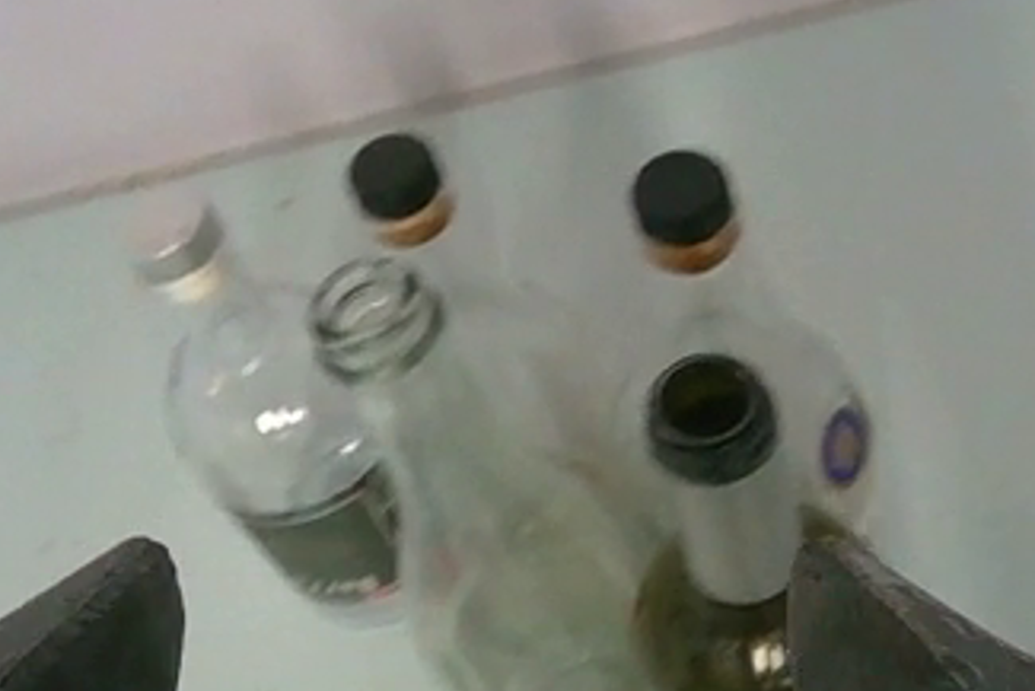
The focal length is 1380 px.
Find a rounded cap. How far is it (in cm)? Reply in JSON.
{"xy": [711, 396], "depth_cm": 29.5}
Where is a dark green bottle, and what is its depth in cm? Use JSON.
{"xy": [711, 616], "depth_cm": 35.6}
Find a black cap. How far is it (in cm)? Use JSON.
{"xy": [683, 195], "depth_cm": 37.5}
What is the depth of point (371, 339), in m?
0.323
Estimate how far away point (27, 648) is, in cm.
10.7
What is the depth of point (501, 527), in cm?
39.1
